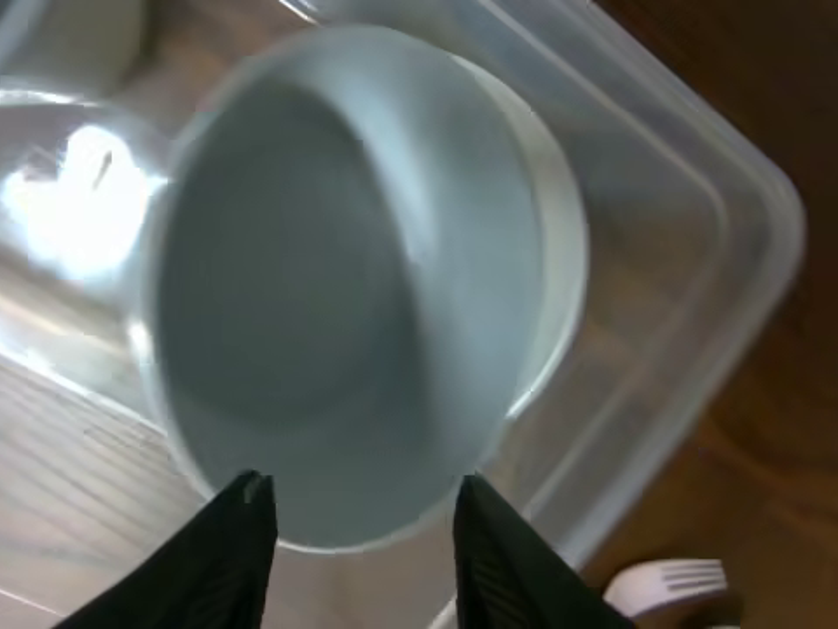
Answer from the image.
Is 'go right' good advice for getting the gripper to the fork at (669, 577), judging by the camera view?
yes
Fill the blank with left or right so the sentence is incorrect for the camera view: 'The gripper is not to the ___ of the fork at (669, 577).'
left
